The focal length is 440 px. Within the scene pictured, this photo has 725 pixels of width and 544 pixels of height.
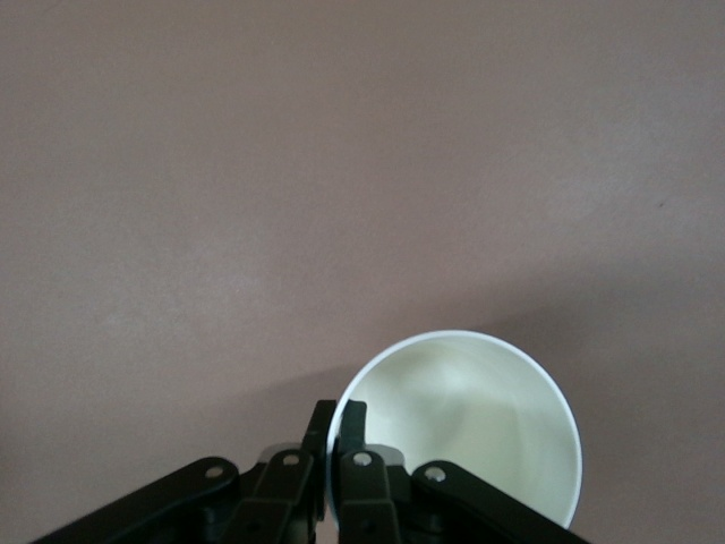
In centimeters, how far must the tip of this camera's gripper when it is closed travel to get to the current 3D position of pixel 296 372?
10.2

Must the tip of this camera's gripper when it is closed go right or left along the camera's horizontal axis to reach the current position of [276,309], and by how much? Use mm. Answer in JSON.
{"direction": "left", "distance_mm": 43}

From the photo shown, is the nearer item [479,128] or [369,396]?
[369,396]

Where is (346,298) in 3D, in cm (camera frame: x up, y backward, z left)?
(-1.3, -26.4, 1.2)

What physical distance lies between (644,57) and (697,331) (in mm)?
171

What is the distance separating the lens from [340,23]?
0.898 ft

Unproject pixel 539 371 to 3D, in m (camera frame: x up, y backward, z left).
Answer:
(-0.035, -0.163, -0.065)

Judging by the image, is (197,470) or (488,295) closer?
(197,470)

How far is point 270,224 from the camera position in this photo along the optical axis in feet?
0.876

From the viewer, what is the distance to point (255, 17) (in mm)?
275

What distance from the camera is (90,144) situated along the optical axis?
0.889ft

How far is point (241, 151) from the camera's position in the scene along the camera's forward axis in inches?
10.62

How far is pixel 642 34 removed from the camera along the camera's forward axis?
0.890 ft

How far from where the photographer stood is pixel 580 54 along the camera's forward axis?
0.271 metres

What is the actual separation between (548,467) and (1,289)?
316 mm

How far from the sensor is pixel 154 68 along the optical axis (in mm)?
273

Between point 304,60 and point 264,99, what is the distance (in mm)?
35

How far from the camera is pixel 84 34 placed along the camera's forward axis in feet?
0.903

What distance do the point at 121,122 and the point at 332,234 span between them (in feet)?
0.491

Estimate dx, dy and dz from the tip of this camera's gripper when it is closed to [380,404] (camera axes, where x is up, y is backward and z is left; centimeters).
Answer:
(0.0, -5.0, -1.7)

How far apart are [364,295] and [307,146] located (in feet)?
0.320

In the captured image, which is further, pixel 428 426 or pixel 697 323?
pixel 697 323

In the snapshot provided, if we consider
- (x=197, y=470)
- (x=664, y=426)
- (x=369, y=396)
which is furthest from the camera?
(x=664, y=426)

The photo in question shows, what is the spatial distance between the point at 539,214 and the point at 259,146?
0.176 metres

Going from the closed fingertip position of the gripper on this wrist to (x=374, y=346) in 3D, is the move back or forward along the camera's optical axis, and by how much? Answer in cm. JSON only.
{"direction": "forward", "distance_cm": 9.8}

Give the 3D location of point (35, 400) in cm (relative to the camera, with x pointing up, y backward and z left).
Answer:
(-7.5, -26.2, 19.9)

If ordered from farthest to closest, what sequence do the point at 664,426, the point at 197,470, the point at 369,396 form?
1. the point at 664,426
2. the point at 369,396
3. the point at 197,470
